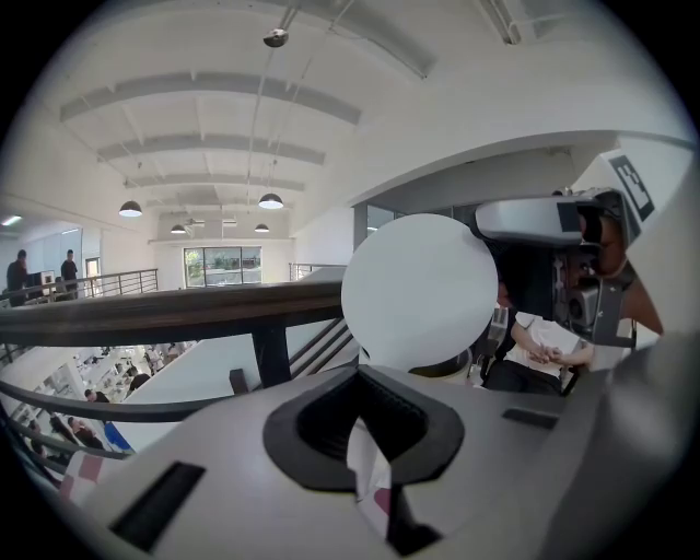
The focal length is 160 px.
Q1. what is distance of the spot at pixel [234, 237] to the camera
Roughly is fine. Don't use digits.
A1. seventeen feet

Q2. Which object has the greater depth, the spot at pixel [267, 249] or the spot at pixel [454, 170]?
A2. the spot at pixel [267, 249]

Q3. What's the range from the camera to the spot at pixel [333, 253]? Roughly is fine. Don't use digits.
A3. thirteen feet

